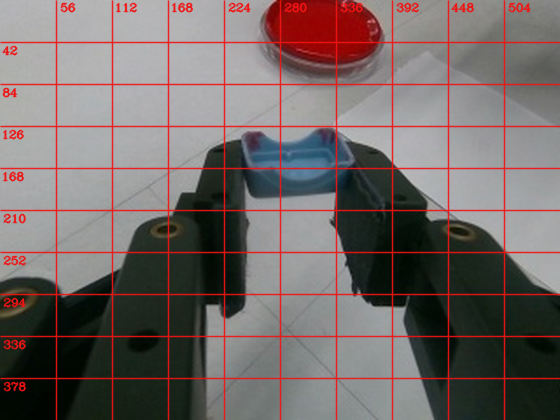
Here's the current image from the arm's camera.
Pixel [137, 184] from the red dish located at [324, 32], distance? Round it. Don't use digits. Fifteen centimetres
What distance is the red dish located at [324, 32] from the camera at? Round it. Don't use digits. Twenty-four centimetres
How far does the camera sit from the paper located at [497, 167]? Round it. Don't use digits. Twenty-one centimetres
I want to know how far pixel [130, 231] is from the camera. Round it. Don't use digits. Sixteen centimetres
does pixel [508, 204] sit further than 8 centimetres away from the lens Yes
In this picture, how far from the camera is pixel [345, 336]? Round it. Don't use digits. Fifteen centimetres
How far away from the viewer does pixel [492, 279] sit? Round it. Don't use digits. Six centimetres
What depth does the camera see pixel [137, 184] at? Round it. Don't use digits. Eighteen centimetres
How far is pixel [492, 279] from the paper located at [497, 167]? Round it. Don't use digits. Seventeen centimetres
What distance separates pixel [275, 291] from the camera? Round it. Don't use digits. Sixteen centimetres
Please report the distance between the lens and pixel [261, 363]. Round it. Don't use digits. Fourteen centimetres
